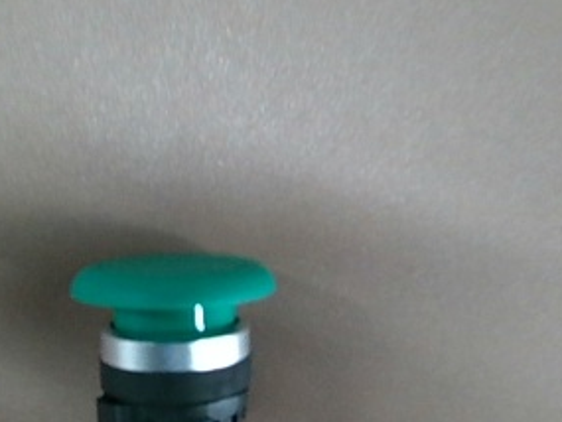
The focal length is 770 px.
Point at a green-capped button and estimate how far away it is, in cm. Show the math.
Pixel: (184, 296)
Edge pixels: (71, 296), (267, 296)
Span in pixels = 267 − 71 = 196 px
Physical span ≈ 3.7 cm
Depth = focal length × physical span / span in pixels = 770 × 3.7 / 196 = 14.5 cm
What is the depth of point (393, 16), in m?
0.16
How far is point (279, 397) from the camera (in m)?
0.17
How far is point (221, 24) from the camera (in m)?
0.16
